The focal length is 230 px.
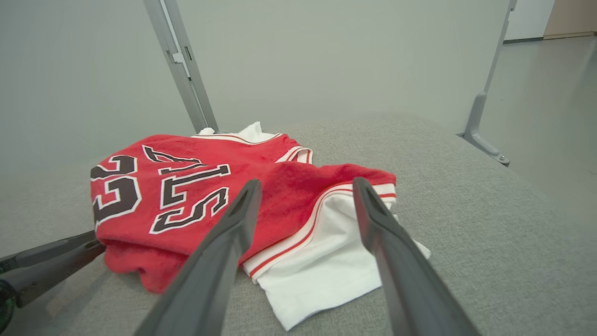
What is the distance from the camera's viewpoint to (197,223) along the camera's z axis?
192 mm

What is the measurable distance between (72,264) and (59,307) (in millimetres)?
42

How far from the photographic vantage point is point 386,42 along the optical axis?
67.9 centimetres

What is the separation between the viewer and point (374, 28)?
65.5 cm

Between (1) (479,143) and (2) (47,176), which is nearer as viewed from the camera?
(2) (47,176)

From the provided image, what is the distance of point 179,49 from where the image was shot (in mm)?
617

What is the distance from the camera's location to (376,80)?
0.737 metres

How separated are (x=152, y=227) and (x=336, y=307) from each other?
0.156 m

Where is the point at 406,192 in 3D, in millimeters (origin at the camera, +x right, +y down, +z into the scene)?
(122, 29, 259)

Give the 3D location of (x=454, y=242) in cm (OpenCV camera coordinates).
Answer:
(14.1, 6.8, 20.4)

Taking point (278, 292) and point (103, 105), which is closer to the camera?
point (278, 292)

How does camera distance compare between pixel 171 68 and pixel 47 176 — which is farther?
pixel 171 68

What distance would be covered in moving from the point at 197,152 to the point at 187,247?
0.513ft

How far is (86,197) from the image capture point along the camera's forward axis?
31.1 centimetres

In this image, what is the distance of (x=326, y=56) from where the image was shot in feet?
2.225

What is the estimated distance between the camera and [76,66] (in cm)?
59.6

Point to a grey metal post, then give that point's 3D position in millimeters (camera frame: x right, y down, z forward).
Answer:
(179, 66), at (-329, -283, 638)

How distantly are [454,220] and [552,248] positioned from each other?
0.078m
